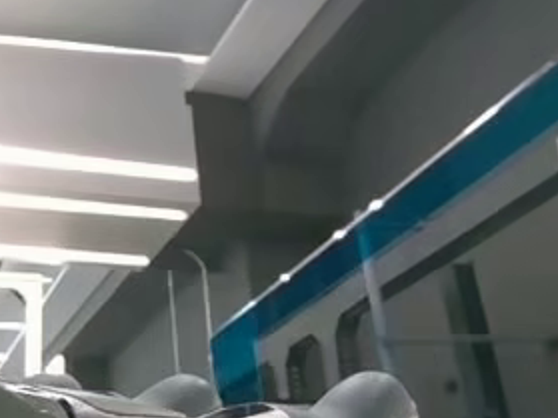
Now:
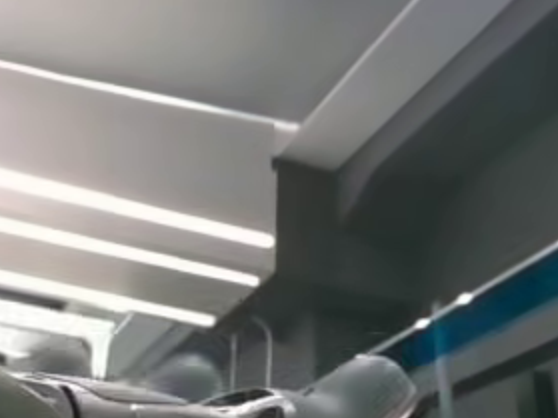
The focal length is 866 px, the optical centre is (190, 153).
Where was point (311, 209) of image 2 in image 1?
[229, 137]
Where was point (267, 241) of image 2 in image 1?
[190, 174]
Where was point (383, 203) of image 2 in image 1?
[298, 123]
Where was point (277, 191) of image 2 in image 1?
[193, 124]
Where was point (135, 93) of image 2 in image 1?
[40, 43]
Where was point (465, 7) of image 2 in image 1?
out of view
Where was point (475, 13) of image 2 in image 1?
out of view
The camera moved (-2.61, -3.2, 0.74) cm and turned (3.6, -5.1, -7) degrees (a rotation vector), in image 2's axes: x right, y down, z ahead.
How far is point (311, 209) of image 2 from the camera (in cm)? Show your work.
Same point in image 1: (229, 137)
Lens distortion: small
With the camera's turn undone = (229, 137) rotated by (-3.6, 5.1, 7) degrees = (305, 201)
Disparity in y = 201 - 209 = -8 px, too small to triangulate
Depth by eye ≈ 410.0 cm
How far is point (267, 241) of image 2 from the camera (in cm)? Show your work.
Same point in image 1: (190, 174)
Lens distortion: small
With the camera's turn undone = (190, 174) rotated by (-3.6, 5.1, 7) degrees = (261, 233)
Disparity in y = 233 - 241 = -8 px, too small to triangulate
Depth by eye ≈ 396.6 cm
